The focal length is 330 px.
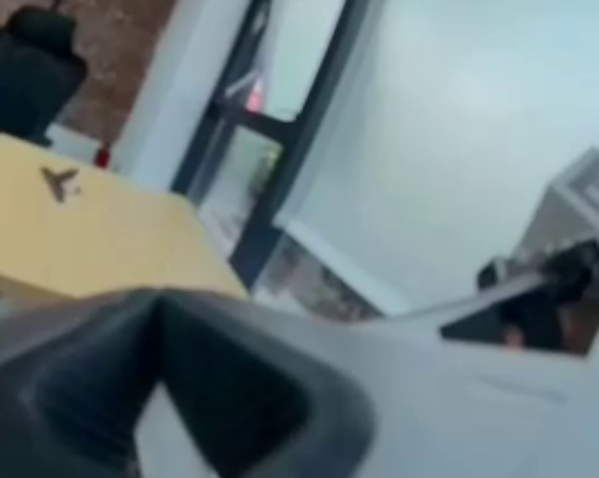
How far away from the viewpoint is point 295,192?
1240mm

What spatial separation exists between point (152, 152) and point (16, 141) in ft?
3.736

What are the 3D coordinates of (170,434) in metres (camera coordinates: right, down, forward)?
(-0.367, 0.682, 1.086)

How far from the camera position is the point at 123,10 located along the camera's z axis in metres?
2.080

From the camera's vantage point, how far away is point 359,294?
1092 mm

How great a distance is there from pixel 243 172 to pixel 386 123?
1008 mm

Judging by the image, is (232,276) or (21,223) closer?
(21,223)

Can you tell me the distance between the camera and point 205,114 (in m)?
1.857

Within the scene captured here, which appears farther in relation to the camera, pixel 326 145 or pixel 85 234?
pixel 326 145

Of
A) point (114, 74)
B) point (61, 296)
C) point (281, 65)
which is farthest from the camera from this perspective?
point (114, 74)

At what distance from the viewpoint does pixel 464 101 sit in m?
0.918

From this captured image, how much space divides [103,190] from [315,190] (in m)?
0.749

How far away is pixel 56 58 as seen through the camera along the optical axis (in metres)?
0.982

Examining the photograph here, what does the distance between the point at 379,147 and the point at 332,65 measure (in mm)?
319

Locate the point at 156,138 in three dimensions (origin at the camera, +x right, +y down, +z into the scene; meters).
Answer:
(-0.795, -0.555, 1.760)

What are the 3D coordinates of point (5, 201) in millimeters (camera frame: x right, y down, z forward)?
(-507, -32, 449)

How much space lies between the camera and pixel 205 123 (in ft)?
6.162

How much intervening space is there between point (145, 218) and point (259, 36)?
61.13 inches

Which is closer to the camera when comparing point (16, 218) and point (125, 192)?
point (16, 218)

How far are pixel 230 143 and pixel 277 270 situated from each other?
998 millimetres

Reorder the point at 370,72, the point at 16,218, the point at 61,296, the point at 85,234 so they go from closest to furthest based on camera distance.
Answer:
the point at 61,296, the point at 16,218, the point at 85,234, the point at 370,72

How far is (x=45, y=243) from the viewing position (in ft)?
1.442

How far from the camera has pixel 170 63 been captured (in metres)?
1.856
